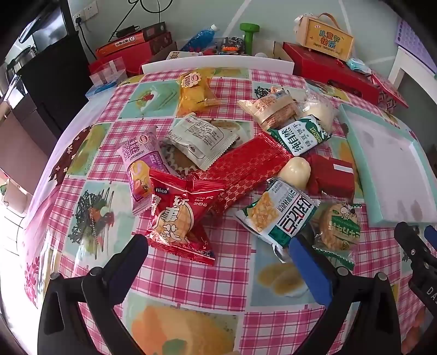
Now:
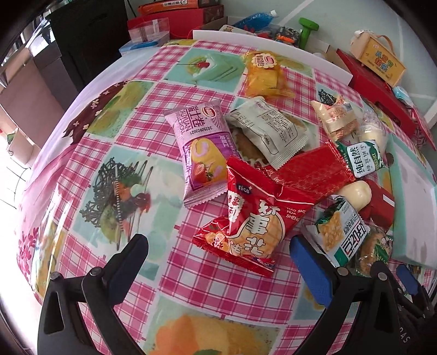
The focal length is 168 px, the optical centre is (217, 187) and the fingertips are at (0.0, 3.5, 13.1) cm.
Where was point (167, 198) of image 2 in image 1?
[125, 213]
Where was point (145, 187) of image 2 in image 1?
[110, 207]
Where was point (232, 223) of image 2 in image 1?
[152, 216]
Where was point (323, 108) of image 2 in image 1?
[249, 104]
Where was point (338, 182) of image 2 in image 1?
[273, 166]
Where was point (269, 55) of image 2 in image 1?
[195, 73]
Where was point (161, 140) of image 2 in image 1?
[118, 169]
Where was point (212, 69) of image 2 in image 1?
[156, 99]
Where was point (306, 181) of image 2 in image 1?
[234, 173]
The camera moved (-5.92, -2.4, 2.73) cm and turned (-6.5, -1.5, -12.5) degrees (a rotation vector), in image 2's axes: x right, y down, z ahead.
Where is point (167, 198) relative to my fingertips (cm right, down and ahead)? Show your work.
Match in image 1: (125, 213)
Lens distortion: too large to triangulate
Estimated depth ≈ 15.1 cm
Right of the camera ≈ -4.7 cm
Down from the camera ≈ 1.0 cm
Offset = (right, down, depth) - fingertips = (-4.7, 1.0, 15.1) - (0.0, 3.5, 13.1) = (-4.7, -2.5, 2.0) cm
Would the fingertips close on that exact spot? no
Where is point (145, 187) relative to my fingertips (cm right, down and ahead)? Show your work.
Match in image 1: (110, 207)
Lens distortion: too large to triangulate
Estimated depth ≈ 15.4 cm
Right of the camera ≈ -7.0 cm
Down from the camera ≈ 0.0 cm
Offset = (right, down, depth) - fingertips = (-7.0, 0.0, 15.4) - (0.0, 3.5, 13.1) = (-7.0, -3.5, 2.3) cm
Would the fingertips close on that exact spot? no
